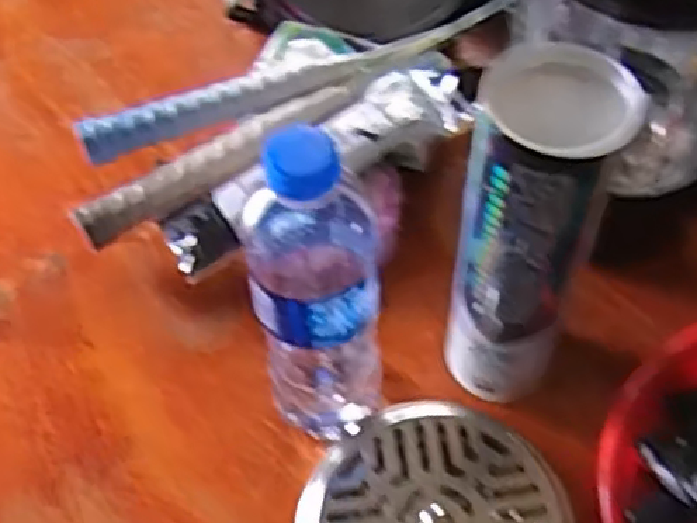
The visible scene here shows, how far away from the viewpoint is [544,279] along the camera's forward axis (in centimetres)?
43.8

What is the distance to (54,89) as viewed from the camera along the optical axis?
0.70 m

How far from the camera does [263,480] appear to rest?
526mm

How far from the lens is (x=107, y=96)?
69.8 cm

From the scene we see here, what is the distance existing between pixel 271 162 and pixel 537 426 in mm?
274

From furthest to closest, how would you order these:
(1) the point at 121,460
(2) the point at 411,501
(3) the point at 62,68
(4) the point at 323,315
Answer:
1. (3) the point at 62,68
2. (1) the point at 121,460
3. (2) the point at 411,501
4. (4) the point at 323,315

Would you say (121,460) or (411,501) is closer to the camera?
(411,501)

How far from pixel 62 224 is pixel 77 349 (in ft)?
0.34

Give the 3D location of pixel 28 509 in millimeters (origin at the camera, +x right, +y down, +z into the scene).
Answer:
(-186, 144, 517)

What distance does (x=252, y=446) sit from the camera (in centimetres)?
53.9

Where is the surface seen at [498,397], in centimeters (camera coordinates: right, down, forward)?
(9.1, 8.2, 54.2)

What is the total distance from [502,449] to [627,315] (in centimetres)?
15.1

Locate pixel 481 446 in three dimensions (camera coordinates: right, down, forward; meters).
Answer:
(0.073, 0.102, 0.491)

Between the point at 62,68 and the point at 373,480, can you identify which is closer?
the point at 373,480

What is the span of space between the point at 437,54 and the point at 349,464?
32.3 centimetres

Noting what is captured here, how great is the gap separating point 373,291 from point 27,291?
288mm

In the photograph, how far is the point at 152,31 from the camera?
0.74 metres

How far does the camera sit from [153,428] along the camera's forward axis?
0.54 metres

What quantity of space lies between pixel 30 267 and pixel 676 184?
427 mm

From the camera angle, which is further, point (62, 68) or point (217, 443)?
point (62, 68)

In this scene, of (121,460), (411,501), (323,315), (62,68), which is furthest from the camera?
(62,68)

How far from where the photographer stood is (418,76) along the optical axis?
25.00 inches

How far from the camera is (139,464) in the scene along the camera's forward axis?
20.97 inches
